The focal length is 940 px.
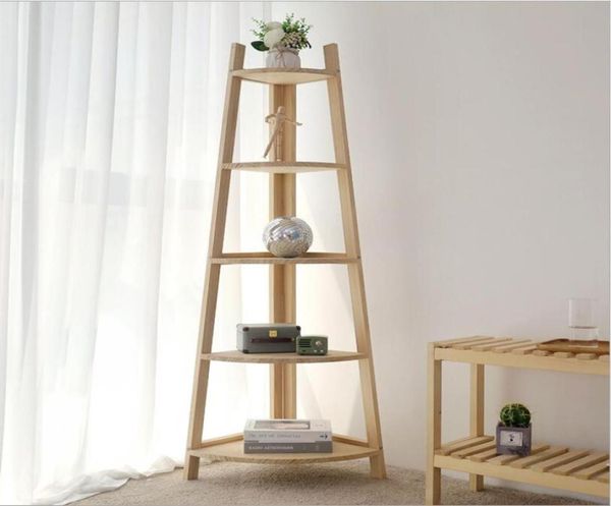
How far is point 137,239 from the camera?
3.18m

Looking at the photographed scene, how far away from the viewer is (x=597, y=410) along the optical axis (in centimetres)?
287

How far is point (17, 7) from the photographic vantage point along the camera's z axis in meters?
2.76

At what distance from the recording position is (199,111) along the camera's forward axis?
11.2ft

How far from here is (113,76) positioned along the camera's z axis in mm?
3035

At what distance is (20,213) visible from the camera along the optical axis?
2785 millimetres

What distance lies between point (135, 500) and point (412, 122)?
5.16 feet

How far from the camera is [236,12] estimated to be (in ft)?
11.6

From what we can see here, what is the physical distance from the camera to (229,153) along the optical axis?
10.4ft

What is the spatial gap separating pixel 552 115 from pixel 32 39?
1.62m

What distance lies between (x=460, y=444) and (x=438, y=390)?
20 centimetres

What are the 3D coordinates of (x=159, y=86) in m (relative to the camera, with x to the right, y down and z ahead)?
(-0.50, -0.57, 3.23)

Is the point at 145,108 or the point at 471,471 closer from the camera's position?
the point at 471,471

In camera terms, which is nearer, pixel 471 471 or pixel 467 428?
pixel 471 471

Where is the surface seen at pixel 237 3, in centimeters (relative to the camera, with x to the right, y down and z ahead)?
(-25, -94, 355)

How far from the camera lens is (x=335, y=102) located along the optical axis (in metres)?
3.21

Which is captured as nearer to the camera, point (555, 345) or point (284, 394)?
point (555, 345)

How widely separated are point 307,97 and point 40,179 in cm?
122

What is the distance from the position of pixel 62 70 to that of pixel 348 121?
1.09 m

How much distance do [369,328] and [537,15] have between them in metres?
1.17

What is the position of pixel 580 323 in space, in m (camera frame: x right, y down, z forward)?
(0.77, 0.20, 2.64)
